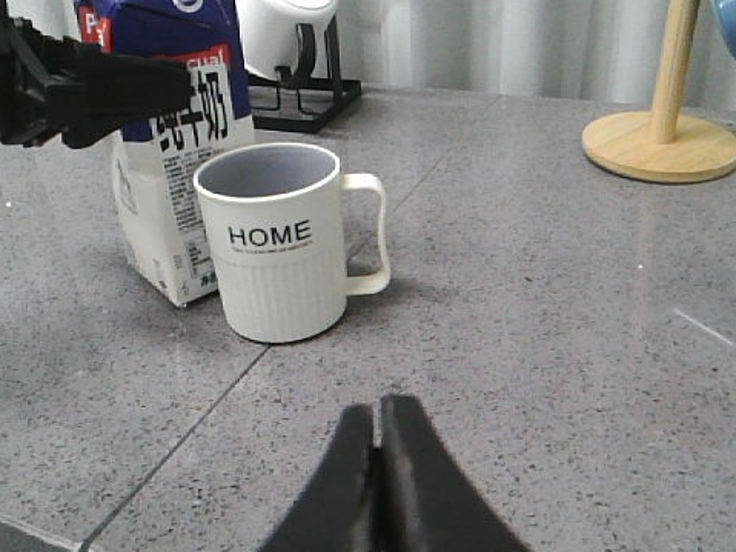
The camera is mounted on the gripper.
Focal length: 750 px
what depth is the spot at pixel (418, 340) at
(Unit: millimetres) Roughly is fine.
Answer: It's about 446mm away.
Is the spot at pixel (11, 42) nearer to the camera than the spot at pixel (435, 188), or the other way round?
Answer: The spot at pixel (11, 42) is closer.
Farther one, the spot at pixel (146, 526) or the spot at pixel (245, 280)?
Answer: The spot at pixel (245, 280), by depth.
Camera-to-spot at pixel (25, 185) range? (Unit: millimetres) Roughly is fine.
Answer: 664mm.
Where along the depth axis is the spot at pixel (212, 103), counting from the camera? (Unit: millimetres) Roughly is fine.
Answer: About 435mm.
